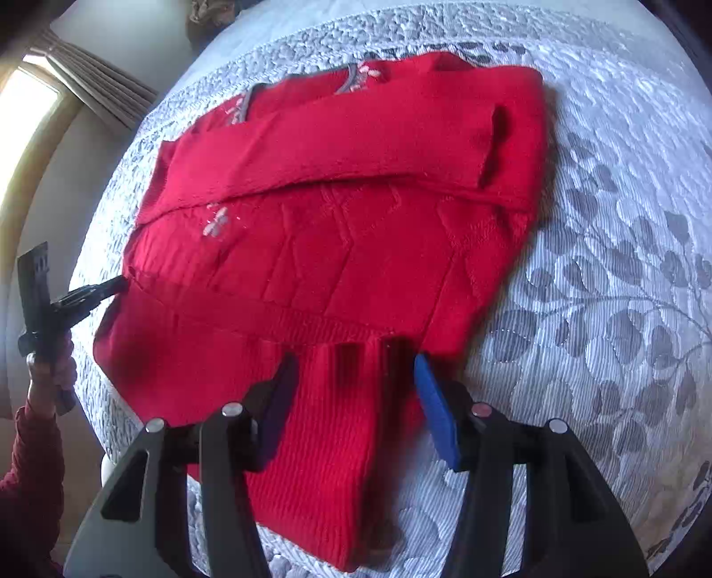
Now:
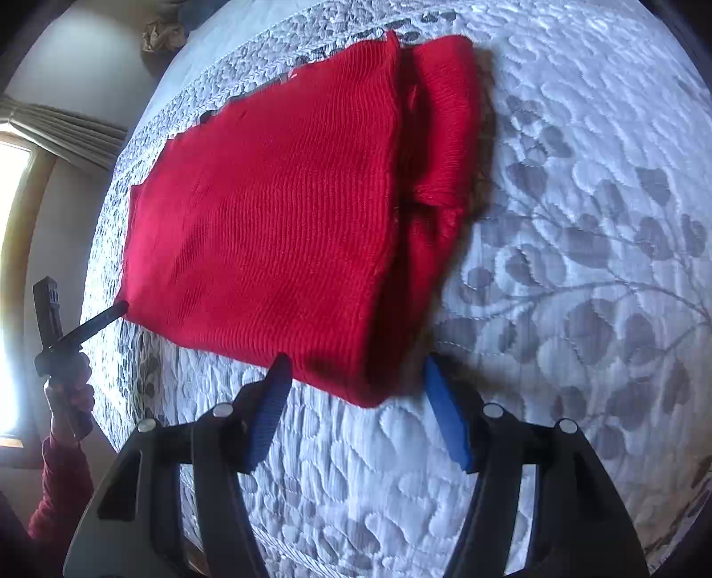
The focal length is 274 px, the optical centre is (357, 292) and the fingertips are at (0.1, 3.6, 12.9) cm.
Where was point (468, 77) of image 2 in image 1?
[539, 108]
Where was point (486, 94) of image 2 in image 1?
[551, 126]
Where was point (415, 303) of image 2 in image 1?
[484, 293]
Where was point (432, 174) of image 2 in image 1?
[510, 181]
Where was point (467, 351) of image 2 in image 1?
[527, 342]
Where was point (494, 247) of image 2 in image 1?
[554, 254]
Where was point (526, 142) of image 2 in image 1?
[582, 174]
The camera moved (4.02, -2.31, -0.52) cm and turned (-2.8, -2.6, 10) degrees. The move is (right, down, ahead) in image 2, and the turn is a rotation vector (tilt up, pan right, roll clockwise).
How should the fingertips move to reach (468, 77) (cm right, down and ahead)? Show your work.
Match in image 1: (539, 108)
Lens distortion: too large to triangulate
Estimated depth ≈ 12.0 cm
Right of the camera ≈ 6.9 cm
Down from the camera ≈ -13.4 cm
Offset = (right, down, depth) − fingertips = (6.9, -13.4, 12.0) − (0.1, 3.6, 12.9) = (6.8, -17.0, -0.9) cm
Between the fingers? no
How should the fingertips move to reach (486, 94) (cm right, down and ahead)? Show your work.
Match in image 1: (551, 126)
Lens distortion: too large to triangulate
Estimated depth ≈ 12.5 cm
Right of the camera ≈ 8.2 cm
Down from the camera ≈ -12.6 cm
Offset = (right, down, depth) − fingertips = (8.2, -12.6, 12.5) − (0.1, 3.6, 12.9) = (8.1, -16.2, -0.4) cm
Between the fingers? no
